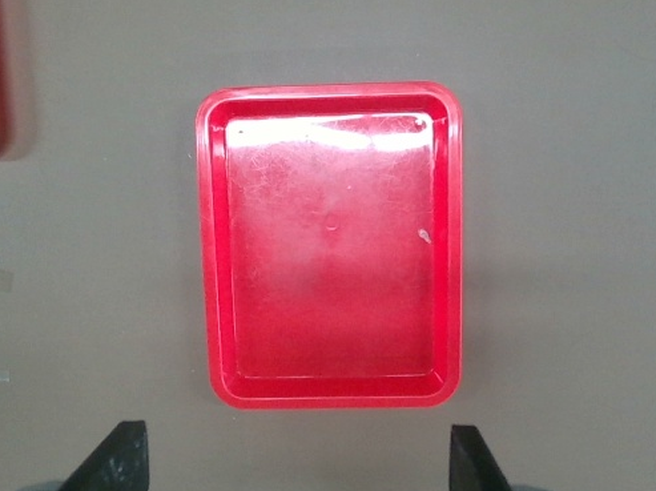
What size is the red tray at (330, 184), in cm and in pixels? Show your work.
True size ~ 32.8 cm
Edge pixels: (328, 85), (331, 405)
Size in the image = sqrt((331 - 328)**2 + (405 - 85)**2) = 320 px
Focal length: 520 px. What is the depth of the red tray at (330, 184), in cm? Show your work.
Distance = focal length * true size / size in the image = 520 * 32.8 / 320 = 53.3 cm
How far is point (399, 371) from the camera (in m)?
0.565
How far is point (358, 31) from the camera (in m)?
0.526
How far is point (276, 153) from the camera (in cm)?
54.3
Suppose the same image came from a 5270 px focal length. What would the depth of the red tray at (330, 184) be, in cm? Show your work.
Distance = focal length * true size / size in the image = 5270 * 32.8 / 320 = 540.2 cm
